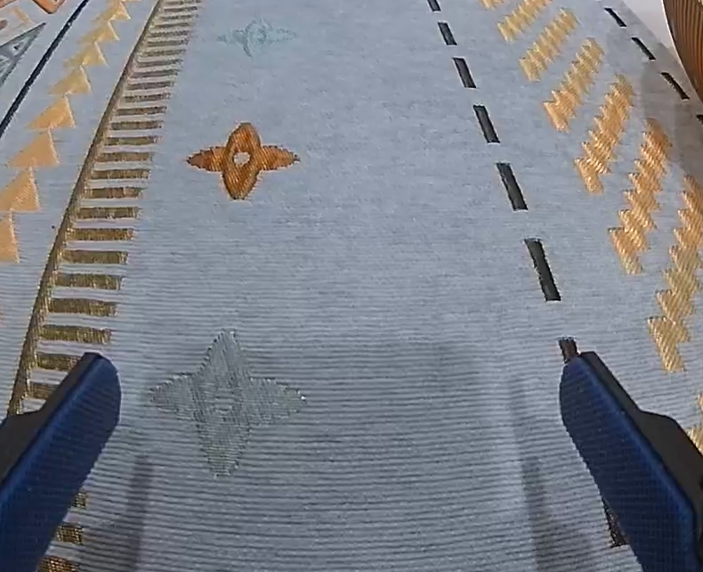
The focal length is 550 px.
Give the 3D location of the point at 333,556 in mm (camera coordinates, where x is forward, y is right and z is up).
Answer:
(126, -4, -68)

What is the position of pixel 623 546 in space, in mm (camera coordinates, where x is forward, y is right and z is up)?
(124, 72, -73)

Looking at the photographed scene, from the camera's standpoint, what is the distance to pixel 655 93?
247 millimetres

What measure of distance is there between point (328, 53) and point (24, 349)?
0.20 m

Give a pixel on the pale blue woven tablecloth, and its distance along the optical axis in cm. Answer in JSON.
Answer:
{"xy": [380, 196], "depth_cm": 19.8}

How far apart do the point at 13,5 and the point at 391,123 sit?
0.31 meters

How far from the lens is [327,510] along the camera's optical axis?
0.13 meters

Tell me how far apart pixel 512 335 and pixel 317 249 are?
0.07 meters

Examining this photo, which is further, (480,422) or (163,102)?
(163,102)

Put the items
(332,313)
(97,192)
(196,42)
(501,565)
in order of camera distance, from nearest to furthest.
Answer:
(501,565) → (332,313) → (97,192) → (196,42)

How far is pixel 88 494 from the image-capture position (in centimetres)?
13.1

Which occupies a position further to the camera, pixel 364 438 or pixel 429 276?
pixel 429 276

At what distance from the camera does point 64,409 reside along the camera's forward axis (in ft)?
0.29

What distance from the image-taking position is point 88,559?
12.0 centimetres

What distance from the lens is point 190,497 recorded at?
133 mm

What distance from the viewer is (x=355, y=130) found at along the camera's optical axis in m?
0.22

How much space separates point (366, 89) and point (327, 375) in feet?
0.46

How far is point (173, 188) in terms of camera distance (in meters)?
0.20
